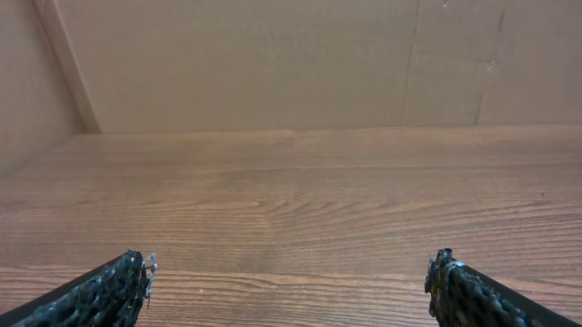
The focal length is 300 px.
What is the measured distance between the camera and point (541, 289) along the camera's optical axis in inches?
10.43

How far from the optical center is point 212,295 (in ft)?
0.917

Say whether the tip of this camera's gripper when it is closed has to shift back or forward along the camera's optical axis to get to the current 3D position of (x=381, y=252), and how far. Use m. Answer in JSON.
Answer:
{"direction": "forward", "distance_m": 0.219}

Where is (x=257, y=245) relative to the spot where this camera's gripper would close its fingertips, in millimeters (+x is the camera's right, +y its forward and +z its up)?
(-38, 238, -58)

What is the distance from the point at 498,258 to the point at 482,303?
0.936ft

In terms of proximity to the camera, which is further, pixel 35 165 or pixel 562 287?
pixel 35 165

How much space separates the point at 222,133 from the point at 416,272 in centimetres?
45.7

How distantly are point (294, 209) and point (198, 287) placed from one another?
5.92 inches

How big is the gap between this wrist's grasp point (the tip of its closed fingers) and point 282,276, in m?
0.215

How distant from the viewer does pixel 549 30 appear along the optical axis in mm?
501

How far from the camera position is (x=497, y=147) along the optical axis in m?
0.501

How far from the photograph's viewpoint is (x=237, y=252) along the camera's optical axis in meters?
0.327

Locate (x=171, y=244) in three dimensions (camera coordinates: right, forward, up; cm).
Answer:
(-14.1, 34.4, -9.4)

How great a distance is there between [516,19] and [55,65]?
0.878 metres

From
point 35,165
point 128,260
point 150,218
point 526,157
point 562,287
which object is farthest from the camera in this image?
point 35,165

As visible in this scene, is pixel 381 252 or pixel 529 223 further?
pixel 529 223

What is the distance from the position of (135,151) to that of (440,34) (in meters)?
0.605

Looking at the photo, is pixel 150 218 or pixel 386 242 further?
pixel 150 218

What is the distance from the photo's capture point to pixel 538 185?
0.400 meters

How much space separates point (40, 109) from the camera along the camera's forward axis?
1.950 feet

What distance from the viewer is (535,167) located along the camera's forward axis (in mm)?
439

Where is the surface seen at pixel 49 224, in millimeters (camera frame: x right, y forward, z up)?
(-324, 389, -81)

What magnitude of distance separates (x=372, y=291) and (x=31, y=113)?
699 millimetres

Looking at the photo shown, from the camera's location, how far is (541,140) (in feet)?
1.688

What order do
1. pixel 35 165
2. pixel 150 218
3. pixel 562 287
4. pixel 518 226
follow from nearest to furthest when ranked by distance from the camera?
1. pixel 562 287
2. pixel 518 226
3. pixel 150 218
4. pixel 35 165

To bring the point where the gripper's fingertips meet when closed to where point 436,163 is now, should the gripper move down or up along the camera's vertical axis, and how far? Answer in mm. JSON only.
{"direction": "up", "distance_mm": 36}

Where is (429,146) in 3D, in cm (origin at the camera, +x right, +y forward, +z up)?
(24.0, 51.5, 3.1)
